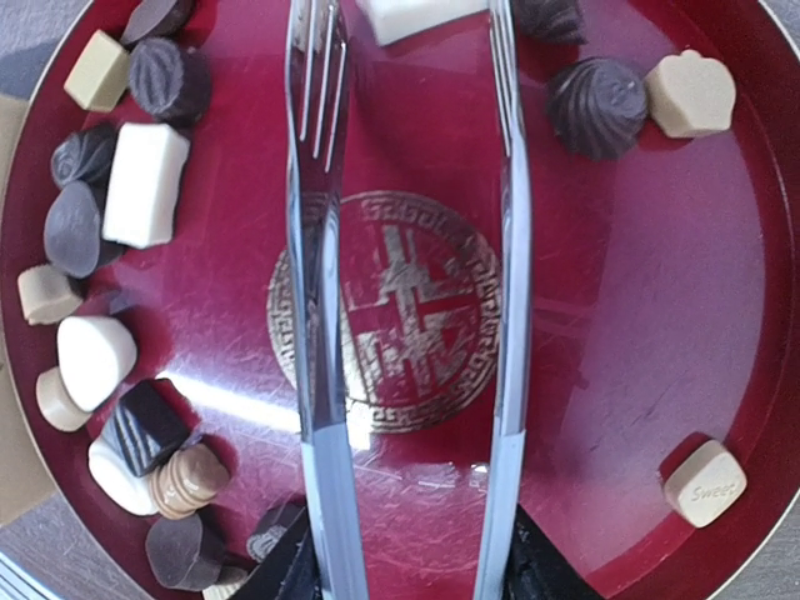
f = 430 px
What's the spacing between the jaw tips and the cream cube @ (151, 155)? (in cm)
12.3 cm
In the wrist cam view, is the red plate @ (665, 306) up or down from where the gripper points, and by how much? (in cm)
up by 4.0 cm
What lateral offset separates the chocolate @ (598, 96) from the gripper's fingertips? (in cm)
right by 4.5 cm
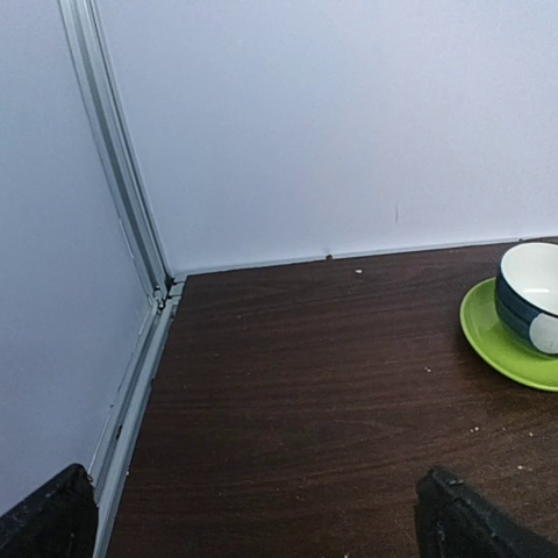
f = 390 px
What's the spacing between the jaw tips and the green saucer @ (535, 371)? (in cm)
27.9 cm
